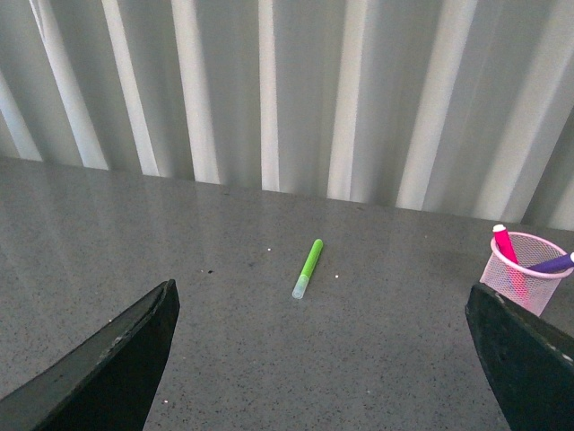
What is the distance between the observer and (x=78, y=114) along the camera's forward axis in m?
0.777

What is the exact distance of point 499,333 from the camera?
0.282ft

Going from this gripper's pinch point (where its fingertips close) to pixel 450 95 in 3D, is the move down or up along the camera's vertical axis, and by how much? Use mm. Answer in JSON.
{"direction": "up", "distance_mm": 226}

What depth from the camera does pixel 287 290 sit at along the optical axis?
19.94 inches

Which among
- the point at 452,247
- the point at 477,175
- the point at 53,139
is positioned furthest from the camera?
the point at 53,139

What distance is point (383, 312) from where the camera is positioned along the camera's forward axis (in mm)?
475

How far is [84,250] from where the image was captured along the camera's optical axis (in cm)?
57.5

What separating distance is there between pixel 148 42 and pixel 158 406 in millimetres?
630

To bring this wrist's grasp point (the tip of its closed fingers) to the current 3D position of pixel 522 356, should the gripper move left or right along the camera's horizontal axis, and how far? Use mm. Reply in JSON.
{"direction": "right", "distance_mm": 44}

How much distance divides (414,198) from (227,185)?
1.311 ft

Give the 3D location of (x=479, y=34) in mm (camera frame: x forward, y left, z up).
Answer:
(537, -292, 282)

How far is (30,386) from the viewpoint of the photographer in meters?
0.061

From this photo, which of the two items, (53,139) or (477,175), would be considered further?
(53,139)

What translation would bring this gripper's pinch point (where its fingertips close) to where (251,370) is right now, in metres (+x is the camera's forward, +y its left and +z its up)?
(0.295, 0.048, -0.145)

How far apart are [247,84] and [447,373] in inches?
22.80

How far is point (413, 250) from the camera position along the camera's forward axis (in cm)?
59.9

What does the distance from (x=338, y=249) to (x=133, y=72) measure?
51.1 cm

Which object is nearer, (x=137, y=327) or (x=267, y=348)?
(x=137, y=327)

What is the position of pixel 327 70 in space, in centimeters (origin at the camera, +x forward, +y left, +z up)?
(63.4, -7.3, 26.7)

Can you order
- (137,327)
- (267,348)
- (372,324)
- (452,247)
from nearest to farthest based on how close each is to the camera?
(137,327), (267,348), (372,324), (452,247)

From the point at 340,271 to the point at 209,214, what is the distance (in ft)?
0.919

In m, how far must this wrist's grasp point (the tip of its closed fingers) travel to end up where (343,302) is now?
0.405

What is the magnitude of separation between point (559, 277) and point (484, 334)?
41.9 cm

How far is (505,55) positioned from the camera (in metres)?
0.571

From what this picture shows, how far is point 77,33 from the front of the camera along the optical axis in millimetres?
700

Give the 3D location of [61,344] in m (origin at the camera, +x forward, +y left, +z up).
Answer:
(0.419, 0.267, -0.146)

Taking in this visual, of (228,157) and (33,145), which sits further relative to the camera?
(33,145)
